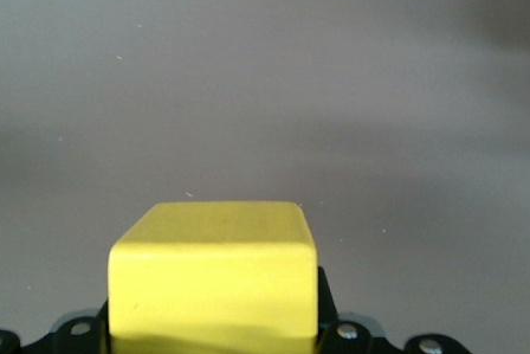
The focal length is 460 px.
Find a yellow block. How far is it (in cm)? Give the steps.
Position in the image: (213, 281)
Edges: (110, 303), (316, 303)
Size in pixels = 316 - 110 = 206 px
True size ≈ 4.9 cm
Depth = focal length × true size / size in pixels = 460 × 4.9 / 206 = 10.9 cm
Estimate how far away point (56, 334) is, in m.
0.11
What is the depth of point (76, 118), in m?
0.43
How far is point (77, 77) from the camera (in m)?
0.42
